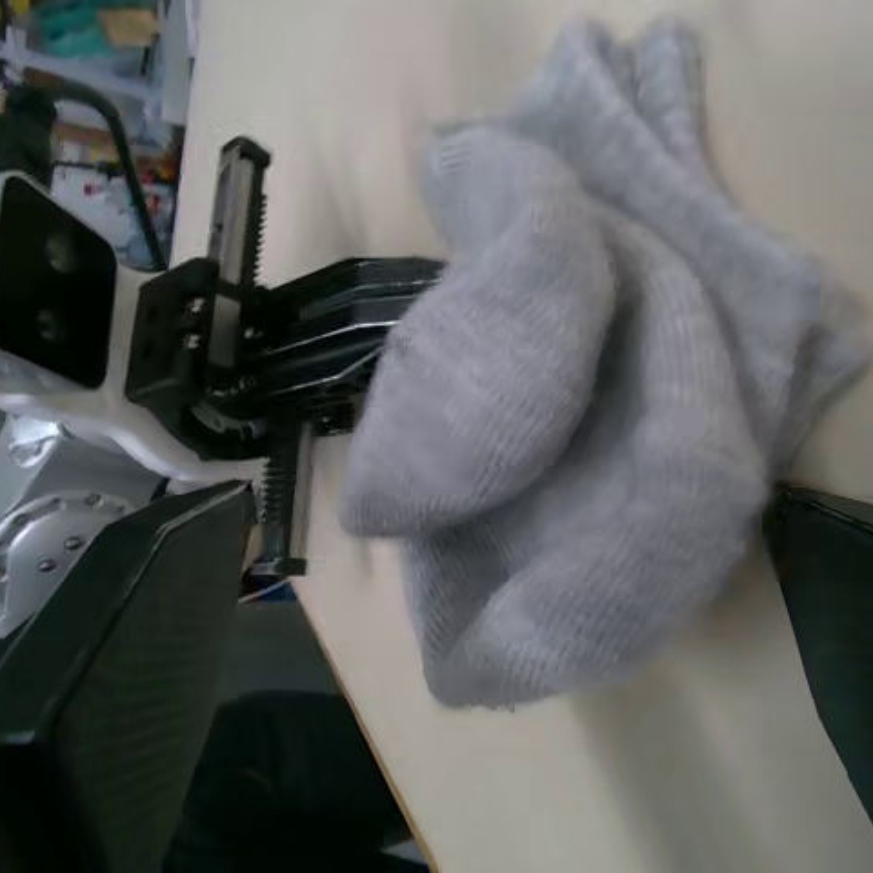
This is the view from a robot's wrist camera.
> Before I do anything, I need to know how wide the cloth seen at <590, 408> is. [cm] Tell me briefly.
The width of the cloth seen at <590, 408> is 7 cm.
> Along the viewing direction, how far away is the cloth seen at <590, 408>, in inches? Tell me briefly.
The cloth seen at <590, 408> is at a depth of 4 in.
